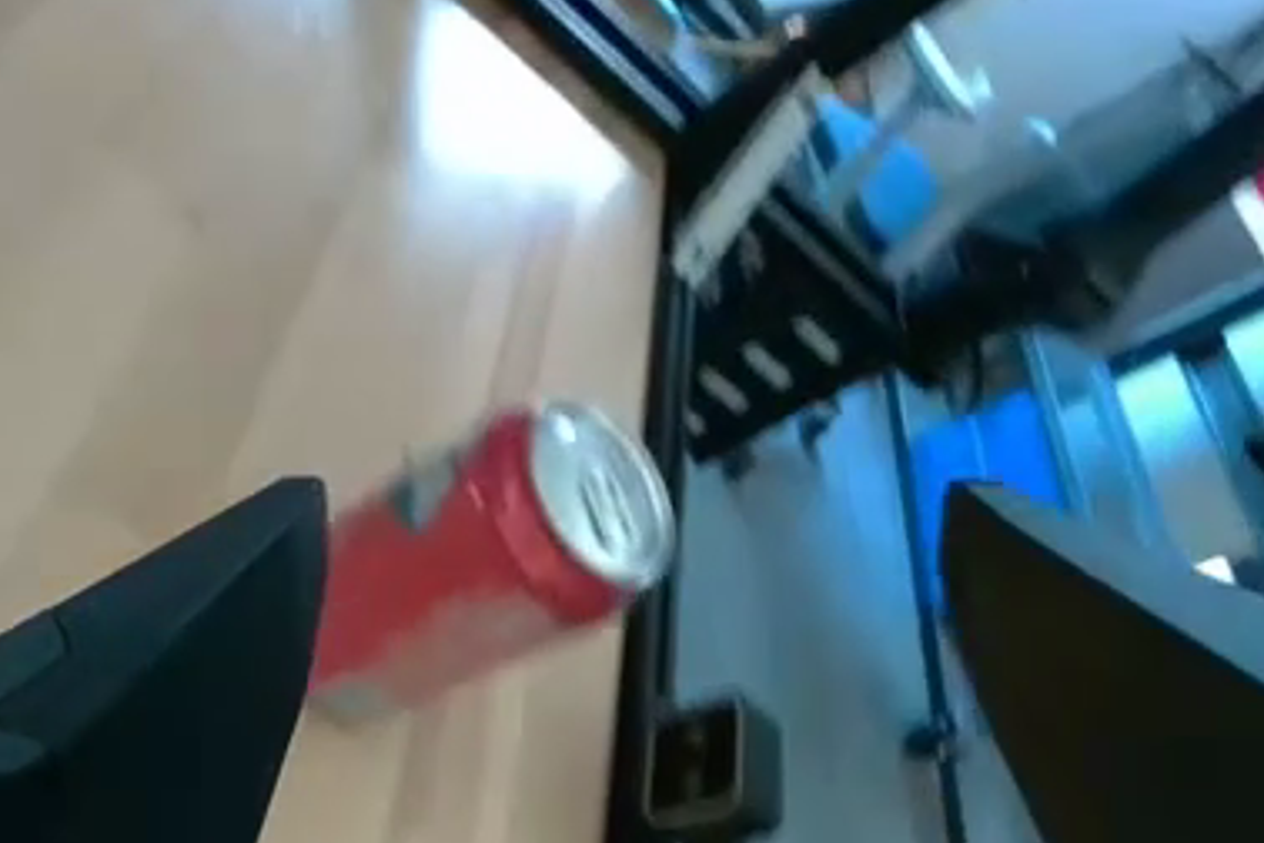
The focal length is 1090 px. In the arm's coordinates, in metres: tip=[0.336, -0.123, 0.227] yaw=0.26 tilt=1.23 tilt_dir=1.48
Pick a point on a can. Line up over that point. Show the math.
Can: pixel (503, 543)
Spot straight below the gripper: left of the picture
Error right in the picture ≈ 0.092 m
Error up in the picture ≈ 0.089 m
Picture right, in the arm's axes = (cos(yaw), sin(yaw)) = (cos(0.26), sin(0.26)) = (0.966, 0.257)
Picture up, in the arm's axes = (-sin(yaw), cos(yaw)) = (-0.257, 0.966)
Move = error right × picture right + error up × picture up = 0.092 × (0.966, 0.257) + 0.089 × (-0.257, 0.966) = (0.066, 0.110) m
New position = tip + move = (0.336, -0.123) + (0.066, 0.110) = (0.402, -0.013) m
Distance to move = √(0.066² + 0.110²) = 0.128 m
Lined up before moving (within 0.02 m)? 0.128 ≥ 0.02, so no
